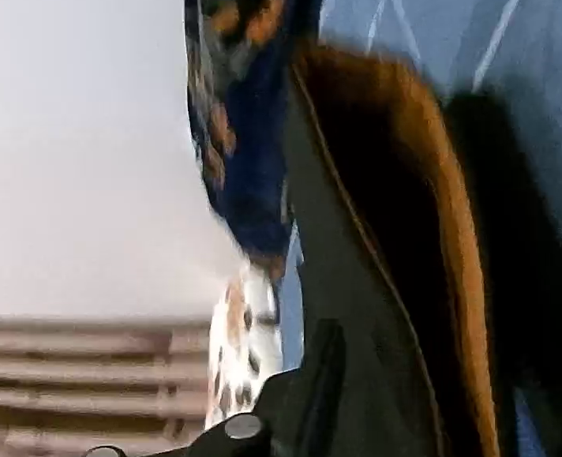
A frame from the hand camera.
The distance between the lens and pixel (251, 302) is 1003 millimetres.
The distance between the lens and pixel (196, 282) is 1264 millimetres.
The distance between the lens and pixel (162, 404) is 1307 millimetres.
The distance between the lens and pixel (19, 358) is 1337 millimetres.
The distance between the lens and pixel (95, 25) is 637 millimetres.
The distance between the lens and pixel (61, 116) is 776 millimetres.
